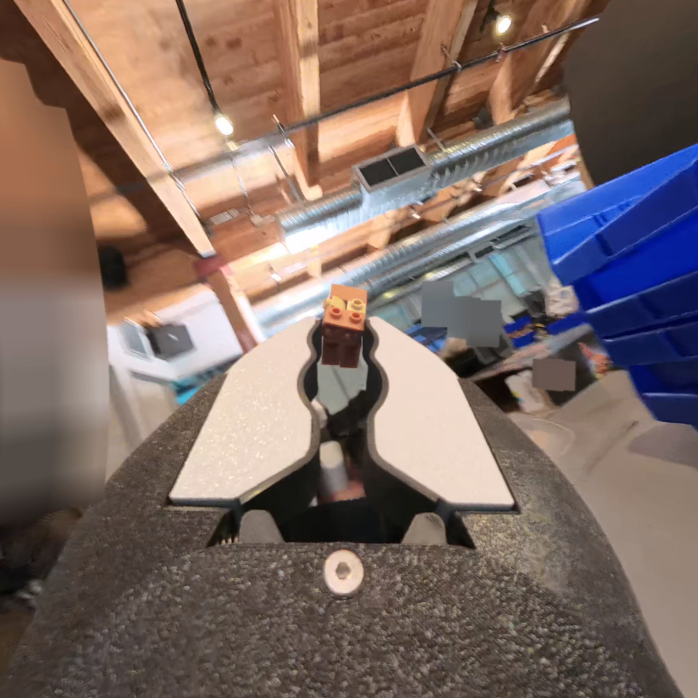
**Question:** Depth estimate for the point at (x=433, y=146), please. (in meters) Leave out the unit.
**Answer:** 3.911

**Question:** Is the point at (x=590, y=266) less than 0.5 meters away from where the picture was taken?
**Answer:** yes

